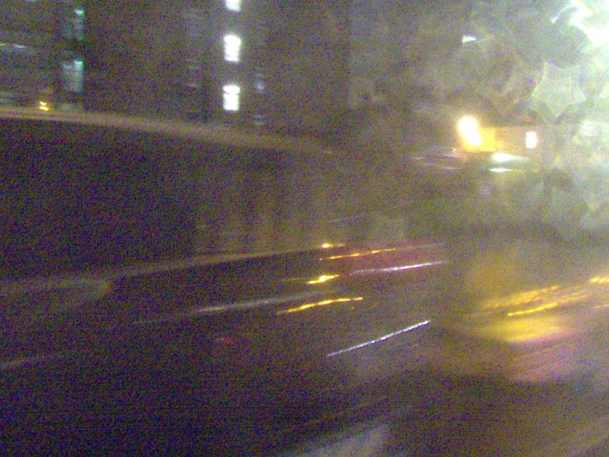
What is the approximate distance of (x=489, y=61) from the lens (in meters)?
13.2

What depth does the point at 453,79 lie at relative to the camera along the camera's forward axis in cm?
1483

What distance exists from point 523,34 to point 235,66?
3866cm

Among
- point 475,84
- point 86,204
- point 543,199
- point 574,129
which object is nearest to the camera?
point 86,204

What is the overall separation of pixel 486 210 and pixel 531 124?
211 ft

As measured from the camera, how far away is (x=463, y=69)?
15.6 m

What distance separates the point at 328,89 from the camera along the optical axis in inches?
2228

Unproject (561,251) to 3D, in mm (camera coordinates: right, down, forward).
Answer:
(1815, 152, 4588)

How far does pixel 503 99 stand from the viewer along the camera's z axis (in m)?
15.3

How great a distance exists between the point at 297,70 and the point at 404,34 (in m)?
42.6

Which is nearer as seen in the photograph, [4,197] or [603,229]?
[4,197]

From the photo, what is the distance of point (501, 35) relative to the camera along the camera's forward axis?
14924 millimetres

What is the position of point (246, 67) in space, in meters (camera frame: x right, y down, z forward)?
(-4.53, -12.37, 51.00)

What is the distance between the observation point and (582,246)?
4.64m

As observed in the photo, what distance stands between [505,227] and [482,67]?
8.40 meters

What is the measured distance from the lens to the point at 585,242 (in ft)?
15.4

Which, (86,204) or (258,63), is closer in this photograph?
(86,204)

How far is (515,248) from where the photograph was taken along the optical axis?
4712 mm

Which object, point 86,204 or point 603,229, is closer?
point 86,204

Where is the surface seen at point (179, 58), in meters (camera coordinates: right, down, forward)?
(-9.40, -12.32, 48.22)

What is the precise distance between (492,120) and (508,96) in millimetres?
57813

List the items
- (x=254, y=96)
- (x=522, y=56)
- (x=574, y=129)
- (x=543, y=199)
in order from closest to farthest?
(x=543, y=199) → (x=522, y=56) → (x=254, y=96) → (x=574, y=129)

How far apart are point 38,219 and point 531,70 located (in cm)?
1244
